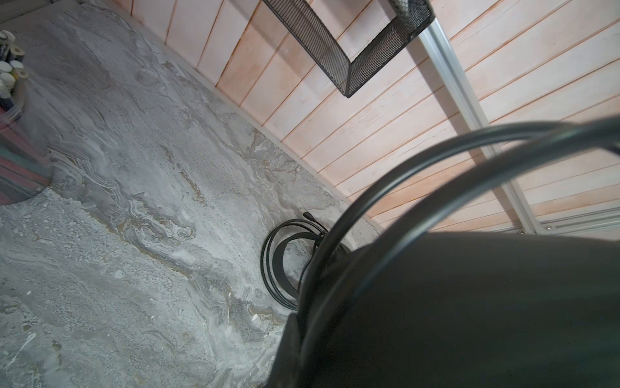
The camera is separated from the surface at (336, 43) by 37 cm.
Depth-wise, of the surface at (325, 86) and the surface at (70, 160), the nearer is the surface at (70, 160).
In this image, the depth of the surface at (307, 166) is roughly 65 cm.
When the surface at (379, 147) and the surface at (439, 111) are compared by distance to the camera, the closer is the surface at (439, 111).
